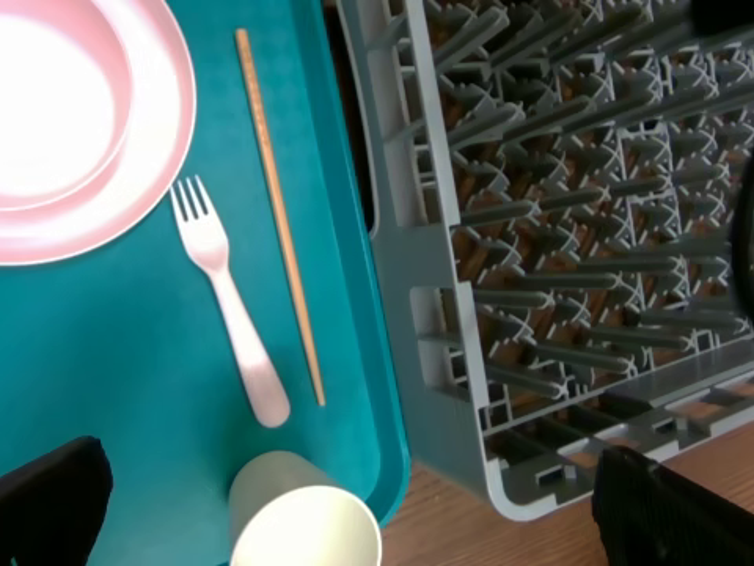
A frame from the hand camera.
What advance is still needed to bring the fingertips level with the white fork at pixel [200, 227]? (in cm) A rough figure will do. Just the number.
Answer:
21
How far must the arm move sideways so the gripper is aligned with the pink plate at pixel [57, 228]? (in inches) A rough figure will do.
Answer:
left by 6
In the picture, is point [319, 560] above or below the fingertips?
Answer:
below
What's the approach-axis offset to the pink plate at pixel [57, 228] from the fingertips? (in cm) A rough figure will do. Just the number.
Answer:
19
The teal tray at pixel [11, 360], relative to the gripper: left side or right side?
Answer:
left
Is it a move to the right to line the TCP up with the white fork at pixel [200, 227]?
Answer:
no
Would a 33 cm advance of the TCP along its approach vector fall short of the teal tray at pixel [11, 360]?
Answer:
no
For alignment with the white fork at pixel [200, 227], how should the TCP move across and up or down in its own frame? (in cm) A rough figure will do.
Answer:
left by 9; down by 3
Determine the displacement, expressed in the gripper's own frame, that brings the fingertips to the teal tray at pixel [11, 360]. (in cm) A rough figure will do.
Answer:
left by 18; down by 9; forward by 16
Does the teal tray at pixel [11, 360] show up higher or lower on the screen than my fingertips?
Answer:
higher
